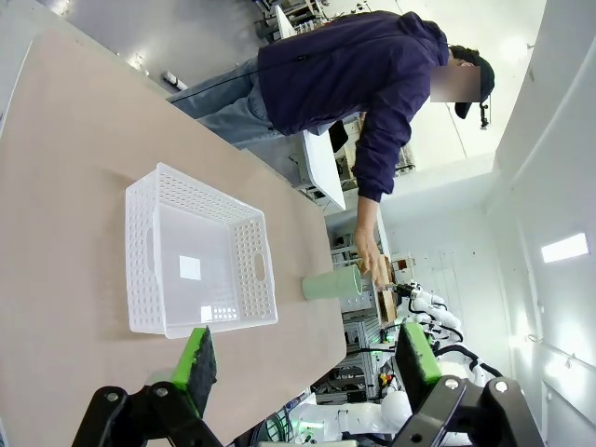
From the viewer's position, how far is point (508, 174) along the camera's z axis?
3488 mm

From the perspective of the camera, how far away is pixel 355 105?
1035mm

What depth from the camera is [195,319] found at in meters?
0.495

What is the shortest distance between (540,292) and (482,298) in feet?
3.790

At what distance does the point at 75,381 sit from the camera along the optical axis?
0.277 metres

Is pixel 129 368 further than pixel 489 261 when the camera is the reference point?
No

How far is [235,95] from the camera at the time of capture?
1.217m

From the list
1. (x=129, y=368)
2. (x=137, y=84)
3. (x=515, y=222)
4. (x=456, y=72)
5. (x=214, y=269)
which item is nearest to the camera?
(x=129, y=368)

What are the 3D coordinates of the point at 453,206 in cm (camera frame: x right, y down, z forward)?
(221.9, -31.4, 444.4)

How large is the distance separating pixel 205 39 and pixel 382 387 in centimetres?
322.1

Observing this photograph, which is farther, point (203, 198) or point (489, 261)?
point (489, 261)

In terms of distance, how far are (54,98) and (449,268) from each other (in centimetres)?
488.1

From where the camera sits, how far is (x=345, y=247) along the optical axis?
4.670 meters

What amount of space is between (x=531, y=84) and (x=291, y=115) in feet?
9.006

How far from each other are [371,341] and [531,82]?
276.7 cm

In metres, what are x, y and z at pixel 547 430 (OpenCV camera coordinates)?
(3.172, 2.573, 2.853)

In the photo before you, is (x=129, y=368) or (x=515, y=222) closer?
(x=129, y=368)

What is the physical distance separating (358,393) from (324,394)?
11.12 inches

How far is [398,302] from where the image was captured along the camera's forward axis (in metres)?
2.834

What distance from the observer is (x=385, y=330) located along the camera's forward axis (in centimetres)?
267.3

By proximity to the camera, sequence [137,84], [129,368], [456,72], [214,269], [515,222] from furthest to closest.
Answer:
[515,222], [456,72], [214,269], [137,84], [129,368]

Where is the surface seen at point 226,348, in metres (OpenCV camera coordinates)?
(-0.122, 0.207, 0.549)

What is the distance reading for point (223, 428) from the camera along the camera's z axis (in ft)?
1.553
